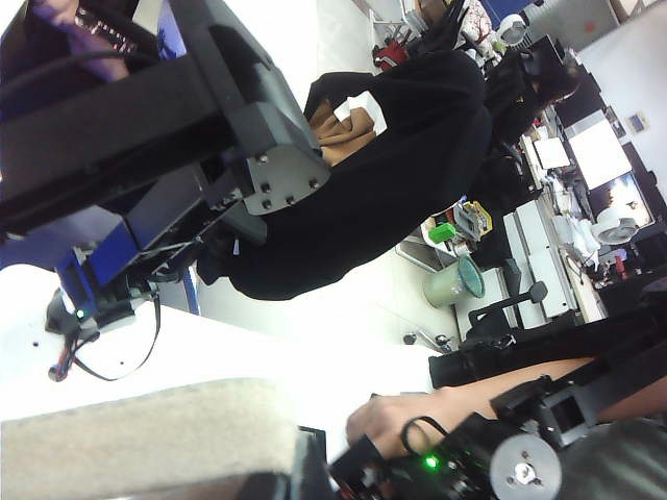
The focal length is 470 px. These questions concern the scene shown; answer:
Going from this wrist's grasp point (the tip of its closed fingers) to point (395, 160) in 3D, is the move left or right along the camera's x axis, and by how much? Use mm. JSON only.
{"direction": "right", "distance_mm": 131}

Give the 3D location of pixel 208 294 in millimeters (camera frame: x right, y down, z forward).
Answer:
(-470, 151, 1665)

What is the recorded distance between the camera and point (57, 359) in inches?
19.87

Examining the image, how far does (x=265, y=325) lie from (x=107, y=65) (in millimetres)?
1119

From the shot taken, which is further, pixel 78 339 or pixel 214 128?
pixel 78 339

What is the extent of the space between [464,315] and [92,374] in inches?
109.92

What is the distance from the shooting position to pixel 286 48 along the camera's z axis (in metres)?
0.824

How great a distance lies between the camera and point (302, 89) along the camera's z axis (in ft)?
3.109

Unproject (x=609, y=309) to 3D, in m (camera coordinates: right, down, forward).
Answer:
(1.740, 0.383, 3.106)

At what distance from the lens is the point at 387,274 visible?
9.033ft

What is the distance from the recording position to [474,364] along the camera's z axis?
0.746 m

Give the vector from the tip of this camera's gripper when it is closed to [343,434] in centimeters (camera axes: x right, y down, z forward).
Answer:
(1.1, 23.0, 59.6)

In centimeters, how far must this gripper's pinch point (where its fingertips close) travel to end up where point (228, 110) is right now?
17.9

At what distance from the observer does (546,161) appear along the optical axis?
3701 mm

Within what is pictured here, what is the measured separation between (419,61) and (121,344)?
3.229 feet

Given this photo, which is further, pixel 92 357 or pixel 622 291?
pixel 622 291

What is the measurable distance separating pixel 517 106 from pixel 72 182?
3.786m

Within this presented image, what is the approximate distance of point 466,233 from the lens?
3066 mm

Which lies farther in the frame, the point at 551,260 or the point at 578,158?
the point at 578,158

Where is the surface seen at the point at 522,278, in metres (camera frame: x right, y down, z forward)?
(1.148, 0.174, 3.023)

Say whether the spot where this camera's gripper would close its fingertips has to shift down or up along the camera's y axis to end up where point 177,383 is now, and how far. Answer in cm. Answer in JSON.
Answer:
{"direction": "down", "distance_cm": 12.7}

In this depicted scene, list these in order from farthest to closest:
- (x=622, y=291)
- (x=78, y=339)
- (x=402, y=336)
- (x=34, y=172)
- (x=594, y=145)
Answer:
(x=594, y=145), (x=622, y=291), (x=402, y=336), (x=78, y=339), (x=34, y=172)

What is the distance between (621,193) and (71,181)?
12.826ft

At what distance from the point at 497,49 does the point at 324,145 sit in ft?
12.038

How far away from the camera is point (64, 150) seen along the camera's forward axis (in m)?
0.220

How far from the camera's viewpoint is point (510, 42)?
4.317 metres

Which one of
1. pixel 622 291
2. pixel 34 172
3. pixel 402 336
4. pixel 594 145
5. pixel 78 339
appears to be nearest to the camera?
pixel 34 172
